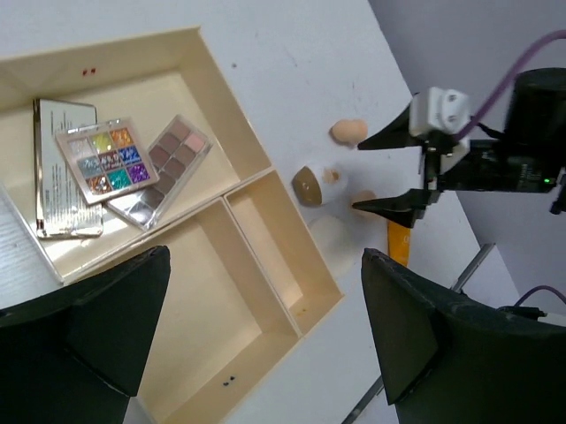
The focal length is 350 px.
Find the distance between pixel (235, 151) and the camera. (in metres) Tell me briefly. About 0.404 m from the camera.
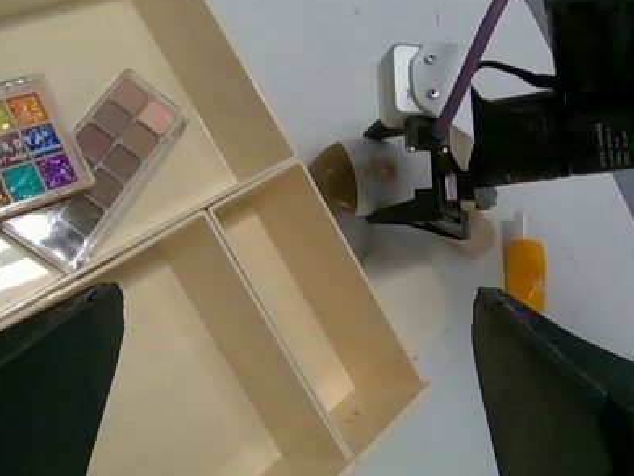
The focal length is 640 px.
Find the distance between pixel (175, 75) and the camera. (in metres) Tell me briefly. About 0.429 m from the camera.
